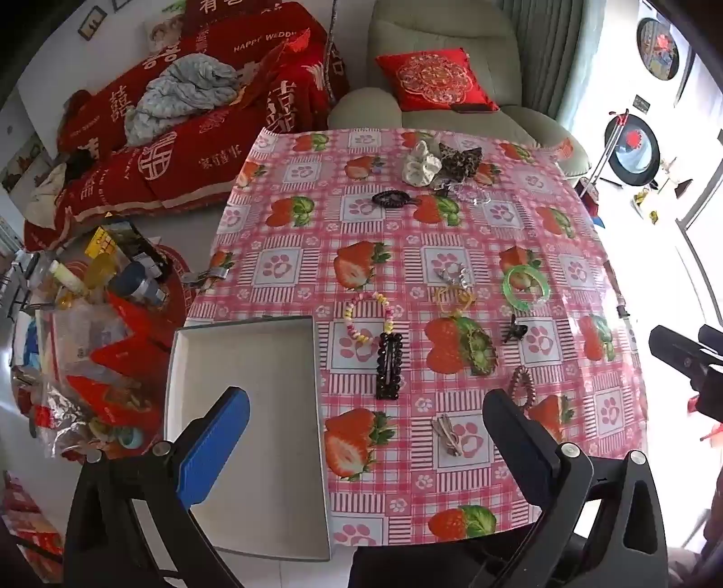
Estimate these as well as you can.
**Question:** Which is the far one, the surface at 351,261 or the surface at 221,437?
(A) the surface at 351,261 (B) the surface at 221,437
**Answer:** A

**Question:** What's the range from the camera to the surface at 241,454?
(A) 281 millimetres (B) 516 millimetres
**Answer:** A

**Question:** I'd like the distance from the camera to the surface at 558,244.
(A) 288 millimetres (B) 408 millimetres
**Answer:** B

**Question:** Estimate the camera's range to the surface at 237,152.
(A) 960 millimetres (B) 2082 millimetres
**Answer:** A

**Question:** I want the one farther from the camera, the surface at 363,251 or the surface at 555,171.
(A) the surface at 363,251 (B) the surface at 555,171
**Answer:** B

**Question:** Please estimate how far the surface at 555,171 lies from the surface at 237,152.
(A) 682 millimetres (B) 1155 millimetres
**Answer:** B

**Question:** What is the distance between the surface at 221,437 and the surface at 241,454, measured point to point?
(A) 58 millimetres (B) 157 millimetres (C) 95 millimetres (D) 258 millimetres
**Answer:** D

